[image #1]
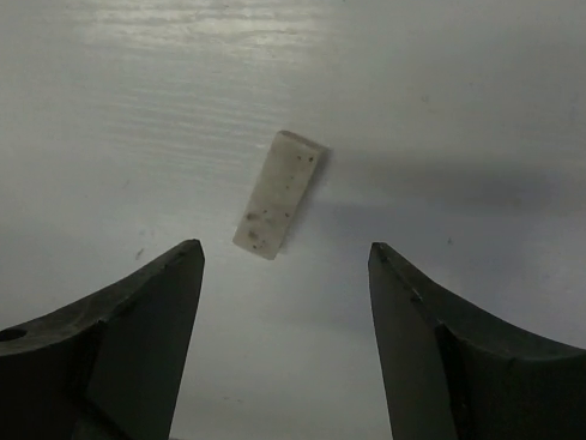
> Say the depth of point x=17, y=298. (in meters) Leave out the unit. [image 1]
0.251
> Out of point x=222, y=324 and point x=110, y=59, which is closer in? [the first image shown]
point x=110, y=59
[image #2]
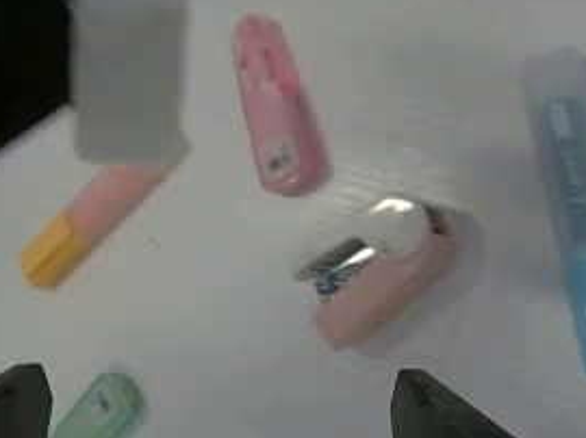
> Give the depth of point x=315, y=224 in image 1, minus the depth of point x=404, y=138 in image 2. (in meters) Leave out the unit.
-0.143
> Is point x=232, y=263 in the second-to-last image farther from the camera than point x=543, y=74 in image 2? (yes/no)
no
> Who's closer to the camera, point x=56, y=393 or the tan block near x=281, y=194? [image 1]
point x=56, y=393
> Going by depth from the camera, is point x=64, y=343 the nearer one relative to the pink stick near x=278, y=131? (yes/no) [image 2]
no
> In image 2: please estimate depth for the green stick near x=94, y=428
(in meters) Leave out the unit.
0.405
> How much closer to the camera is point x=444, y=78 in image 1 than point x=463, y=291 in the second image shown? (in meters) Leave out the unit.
0.149
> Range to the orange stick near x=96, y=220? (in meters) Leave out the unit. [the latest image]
0.426
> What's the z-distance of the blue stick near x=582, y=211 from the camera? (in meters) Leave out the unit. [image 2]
0.297
